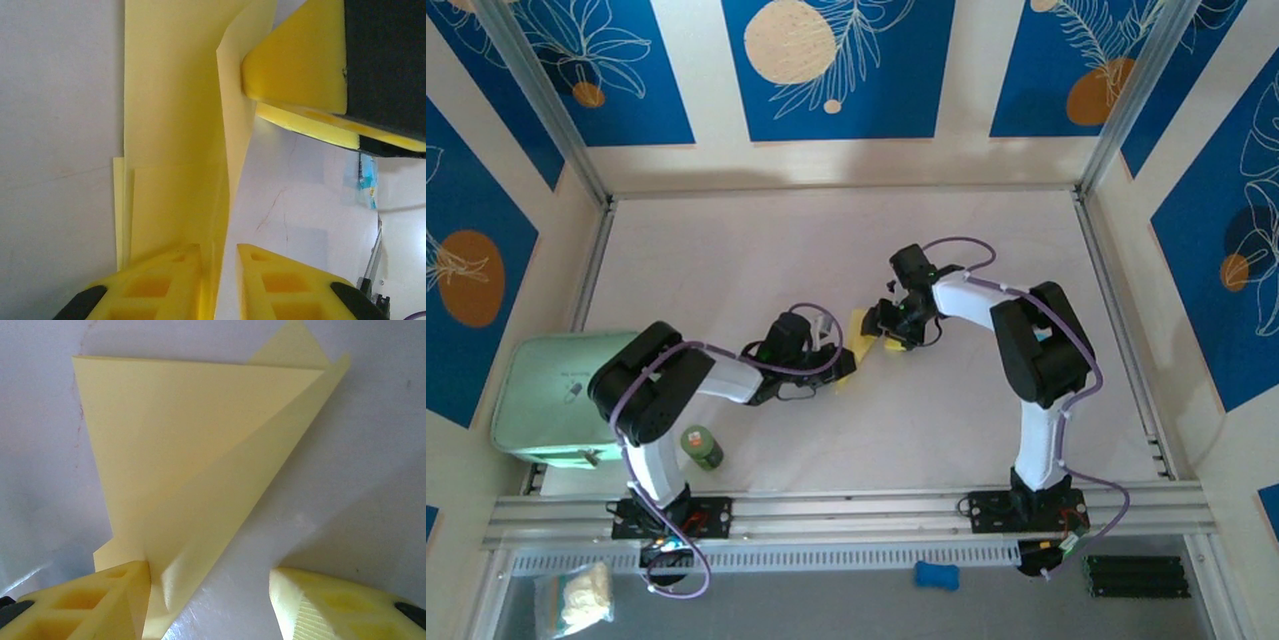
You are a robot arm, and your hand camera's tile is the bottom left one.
1. Would the spot at (226, 617) be farther from the viewpoint than the spot at (282, 425)?
yes
2. Would the folded pale-yellow paper sheet at pixel (186, 453) be farther from the viewpoint than the spot at (22, 355)?
no
3. Would the spot at (49, 431) be farther from the viewpoint than the spot at (121, 410)?
yes
4. Would the spot at (147, 596) be farther from the viewpoint than the spot at (370, 470)?
yes
5. The folded pale-yellow paper sheet at pixel (186, 453) and the spot at (22, 355): distance?
8.8 centimetres
6. Based on this photo, what's the distance between the spot at (49, 431) and the spot at (370, 470)?
13.2 centimetres
7. How distant is the spot at (121, 410) from the spot at (282, 425)?
5.7 centimetres
